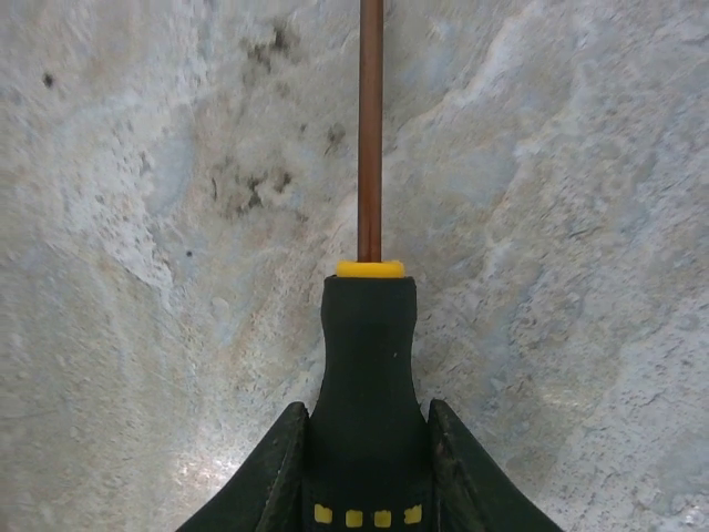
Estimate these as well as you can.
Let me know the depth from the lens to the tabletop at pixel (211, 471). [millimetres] It's 108 millimetres away.
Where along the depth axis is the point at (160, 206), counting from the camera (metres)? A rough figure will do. The depth is 0.11 metres.
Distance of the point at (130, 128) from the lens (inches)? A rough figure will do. It's about 4 inches away.
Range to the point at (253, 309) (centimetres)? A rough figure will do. Its depth is about 10 centimetres.
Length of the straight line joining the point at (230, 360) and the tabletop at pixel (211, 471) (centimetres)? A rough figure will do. About 3 centimetres apart.
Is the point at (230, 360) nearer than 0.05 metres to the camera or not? No
